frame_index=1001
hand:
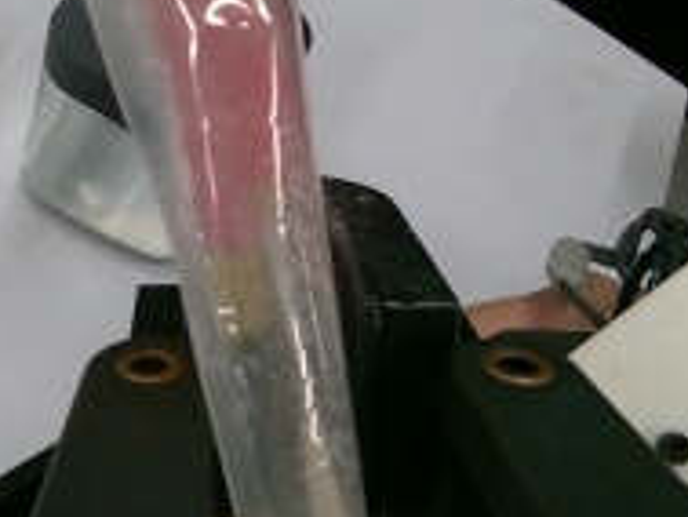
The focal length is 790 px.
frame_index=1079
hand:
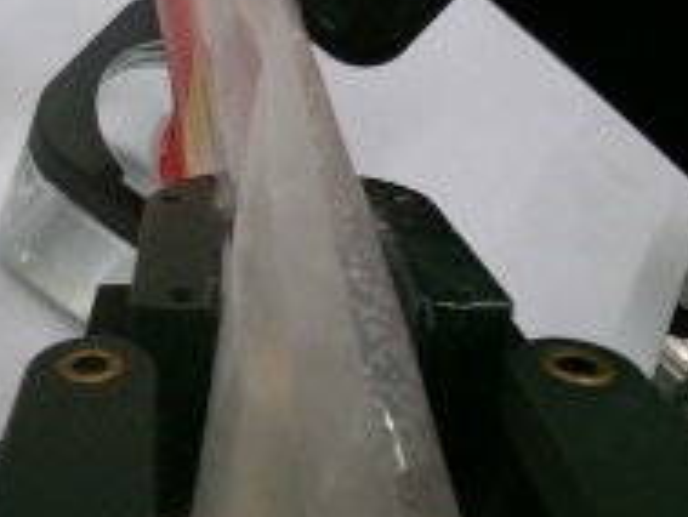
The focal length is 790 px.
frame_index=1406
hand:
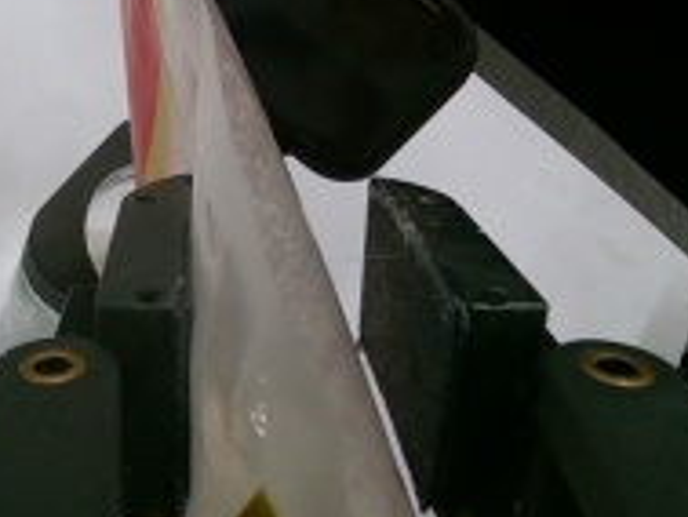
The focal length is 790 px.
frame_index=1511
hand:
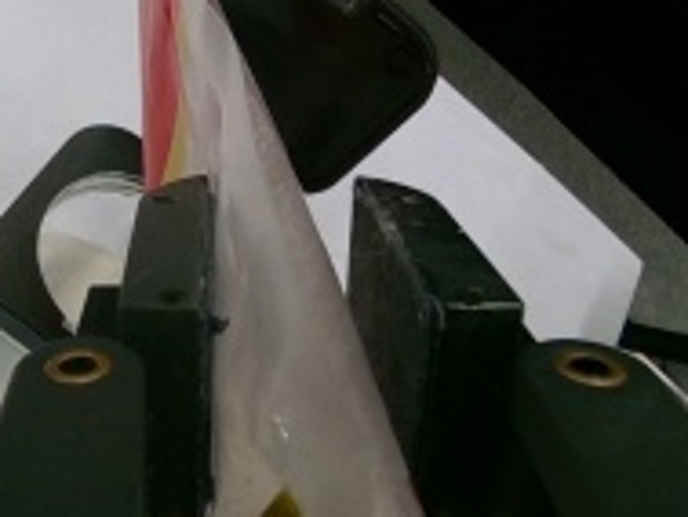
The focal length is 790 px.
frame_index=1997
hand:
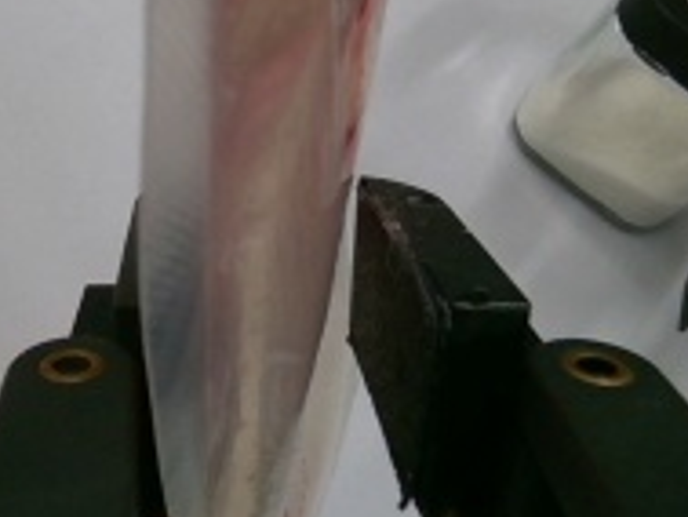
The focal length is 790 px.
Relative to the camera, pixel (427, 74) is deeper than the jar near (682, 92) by 2.1 inches.
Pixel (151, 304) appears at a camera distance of 3.2 inches.
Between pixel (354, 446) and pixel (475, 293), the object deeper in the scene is pixel (354, 446).
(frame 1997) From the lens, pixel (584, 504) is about 2.6 inches away.
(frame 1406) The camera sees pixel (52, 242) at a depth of 8.4 inches.
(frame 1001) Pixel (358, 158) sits 14.3 inches from the camera.
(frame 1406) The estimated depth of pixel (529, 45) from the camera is 49.2 inches.
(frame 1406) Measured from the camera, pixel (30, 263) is 8.3 inches away.
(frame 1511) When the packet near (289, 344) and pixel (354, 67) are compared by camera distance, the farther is pixel (354, 67).
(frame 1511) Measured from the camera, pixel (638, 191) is 54.6 inches away.
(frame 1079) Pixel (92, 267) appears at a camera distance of 9.4 inches.
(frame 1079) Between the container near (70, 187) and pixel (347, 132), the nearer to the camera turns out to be the container near (70, 187).
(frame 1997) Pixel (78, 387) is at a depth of 2.7 inches.
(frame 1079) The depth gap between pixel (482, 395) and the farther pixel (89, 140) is 4.5 inches.
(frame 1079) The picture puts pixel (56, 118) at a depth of 7.8 inches.
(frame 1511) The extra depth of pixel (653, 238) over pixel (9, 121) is 47.6 inches.
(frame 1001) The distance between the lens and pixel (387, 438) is 3.2 inches.
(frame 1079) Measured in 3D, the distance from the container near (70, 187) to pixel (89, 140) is 0.5 inches.
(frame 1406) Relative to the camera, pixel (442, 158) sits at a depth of 16.8 inches.
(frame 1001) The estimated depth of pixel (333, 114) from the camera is 14.5 inches.
